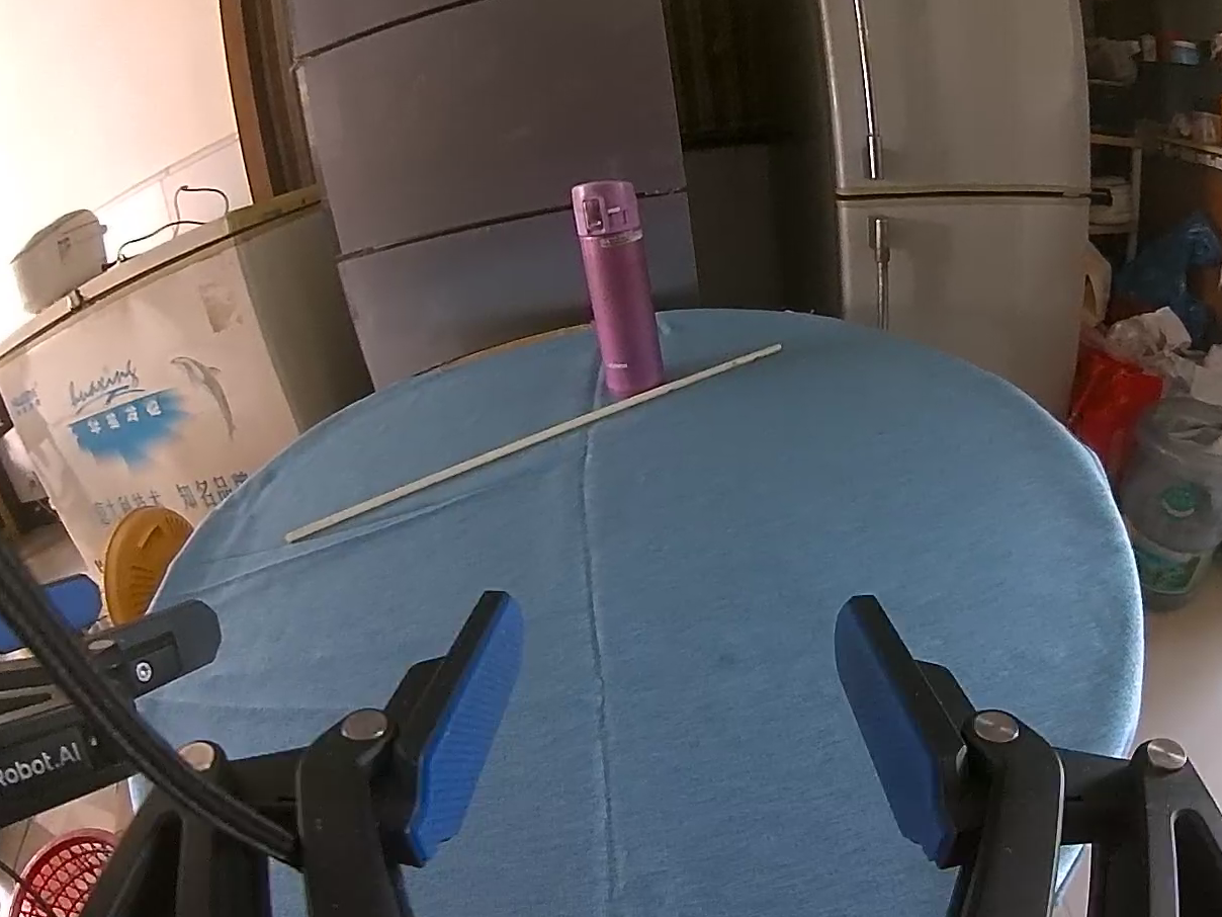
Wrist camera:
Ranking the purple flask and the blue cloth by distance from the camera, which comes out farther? the purple flask
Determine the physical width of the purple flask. 2.4 inches
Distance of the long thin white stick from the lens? 27.8 inches
